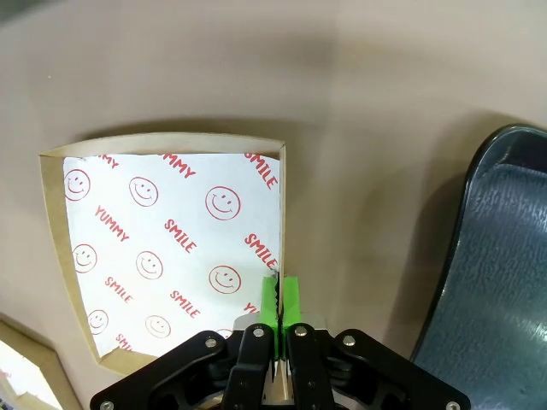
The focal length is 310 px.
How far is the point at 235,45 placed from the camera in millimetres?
127

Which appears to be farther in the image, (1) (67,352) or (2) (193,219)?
(1) (67,352)

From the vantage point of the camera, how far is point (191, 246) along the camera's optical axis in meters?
0.15

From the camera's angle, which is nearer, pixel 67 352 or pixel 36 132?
pixel 36 132

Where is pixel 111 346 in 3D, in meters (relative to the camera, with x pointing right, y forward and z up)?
(-0.114, 0.178, -0.092)

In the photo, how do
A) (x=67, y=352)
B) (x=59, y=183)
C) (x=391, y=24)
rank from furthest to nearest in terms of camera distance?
1. (x=67, y=352)
2. (x=59, y=183)
3. (x=391, y=24)

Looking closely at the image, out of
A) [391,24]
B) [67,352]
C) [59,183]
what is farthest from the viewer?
[67,352]

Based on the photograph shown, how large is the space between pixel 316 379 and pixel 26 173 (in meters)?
0.21

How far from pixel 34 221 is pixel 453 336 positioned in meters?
0.28

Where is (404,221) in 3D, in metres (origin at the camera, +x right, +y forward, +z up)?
(0.063, 0.144, -0.005)

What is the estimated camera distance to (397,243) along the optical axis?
0.487 ft

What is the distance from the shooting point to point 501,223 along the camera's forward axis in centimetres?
13.3

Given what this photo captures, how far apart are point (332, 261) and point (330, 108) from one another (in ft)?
0.25

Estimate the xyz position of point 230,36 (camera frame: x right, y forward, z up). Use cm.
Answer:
(-2.2, 12.6, 8.1)

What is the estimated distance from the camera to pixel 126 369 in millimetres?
172

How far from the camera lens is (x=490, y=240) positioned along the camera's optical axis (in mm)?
136

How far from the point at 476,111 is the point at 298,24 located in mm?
93

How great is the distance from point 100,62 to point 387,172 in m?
0.16

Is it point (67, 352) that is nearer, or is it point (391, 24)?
point (391, 24)

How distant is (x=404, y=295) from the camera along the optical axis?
157 millimetres

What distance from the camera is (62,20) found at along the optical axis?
12.3 cm

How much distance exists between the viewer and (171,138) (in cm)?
12.9

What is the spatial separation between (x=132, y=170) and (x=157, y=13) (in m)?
0.08
